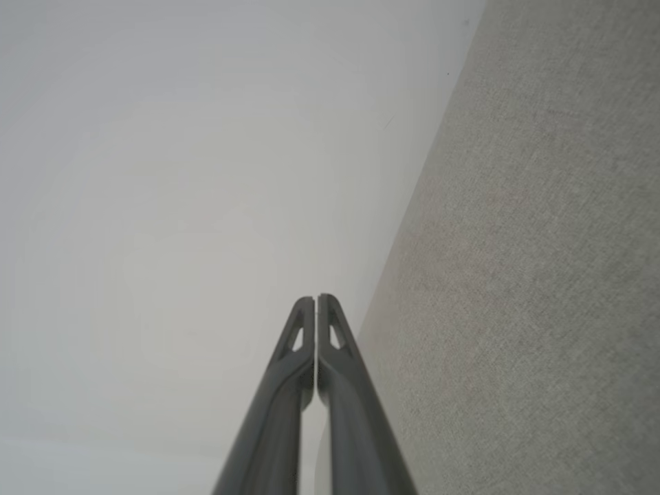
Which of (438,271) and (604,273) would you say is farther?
(438,271)

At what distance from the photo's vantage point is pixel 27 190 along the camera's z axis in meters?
0.519

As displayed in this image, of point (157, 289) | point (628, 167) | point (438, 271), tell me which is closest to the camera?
point (628, 167)

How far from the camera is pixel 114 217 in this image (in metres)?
0.570

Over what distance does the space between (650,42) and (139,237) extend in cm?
66.6

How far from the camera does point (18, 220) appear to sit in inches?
21.27

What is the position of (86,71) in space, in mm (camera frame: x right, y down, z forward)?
(-346, -251, 453)

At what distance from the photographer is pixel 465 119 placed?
311 millimetres

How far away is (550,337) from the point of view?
0.179 meters

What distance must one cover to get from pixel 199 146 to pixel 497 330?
499mm

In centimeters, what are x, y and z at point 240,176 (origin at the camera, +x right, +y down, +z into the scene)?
(-15.1, -12.1, 56.8)

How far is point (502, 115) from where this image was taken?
25.5 cm

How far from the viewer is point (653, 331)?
13.5cm

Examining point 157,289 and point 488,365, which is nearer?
point 488,365

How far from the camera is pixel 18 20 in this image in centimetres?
40.6

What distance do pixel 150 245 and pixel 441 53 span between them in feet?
1.897

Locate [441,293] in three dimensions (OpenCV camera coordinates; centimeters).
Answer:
(9.2, 3.7, 28.7)

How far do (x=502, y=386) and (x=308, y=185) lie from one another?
452 mm

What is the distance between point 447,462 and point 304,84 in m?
0.496

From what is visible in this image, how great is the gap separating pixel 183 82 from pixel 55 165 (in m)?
0.250

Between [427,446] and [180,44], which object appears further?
[180,44]

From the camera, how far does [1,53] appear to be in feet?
1.382

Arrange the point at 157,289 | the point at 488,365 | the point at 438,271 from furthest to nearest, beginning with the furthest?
the point at 157,289 > the point at 438,271 > the point at 488,365
